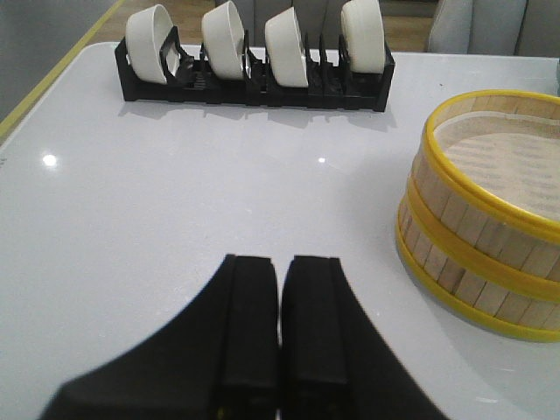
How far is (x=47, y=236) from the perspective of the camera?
441 mm

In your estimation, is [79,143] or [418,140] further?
[418,140]

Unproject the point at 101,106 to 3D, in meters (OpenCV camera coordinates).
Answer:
(-0.267, -0.126, 0.645)

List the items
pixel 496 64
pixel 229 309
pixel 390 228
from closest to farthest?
pixel 229 309
pixel 390 228
pixel 496 64

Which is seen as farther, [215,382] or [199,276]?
[199,276]

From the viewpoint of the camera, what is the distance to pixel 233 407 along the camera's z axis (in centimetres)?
7.2

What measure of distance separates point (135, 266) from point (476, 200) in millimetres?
311

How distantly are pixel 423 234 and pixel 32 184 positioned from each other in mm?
437

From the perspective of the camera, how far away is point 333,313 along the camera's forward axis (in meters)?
0.091

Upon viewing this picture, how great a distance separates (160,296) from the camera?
396mm

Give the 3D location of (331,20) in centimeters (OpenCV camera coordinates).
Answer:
(16.3, -54.7, 138.8)

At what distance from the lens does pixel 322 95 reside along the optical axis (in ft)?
2.148

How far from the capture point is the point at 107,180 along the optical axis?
0.514 metres

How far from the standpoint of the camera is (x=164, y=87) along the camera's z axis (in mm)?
651

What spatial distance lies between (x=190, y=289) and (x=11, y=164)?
0.991ft

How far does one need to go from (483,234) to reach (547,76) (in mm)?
609

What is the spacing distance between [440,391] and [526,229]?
5.62 inches

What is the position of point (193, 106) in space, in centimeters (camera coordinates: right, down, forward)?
(-13.3, -12.9, 65.7)

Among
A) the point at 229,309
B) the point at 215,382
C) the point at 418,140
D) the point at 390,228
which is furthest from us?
the point at 418,140

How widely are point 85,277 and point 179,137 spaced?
247 millimetres

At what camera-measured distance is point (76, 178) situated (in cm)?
51.4

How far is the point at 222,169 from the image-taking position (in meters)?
0.544
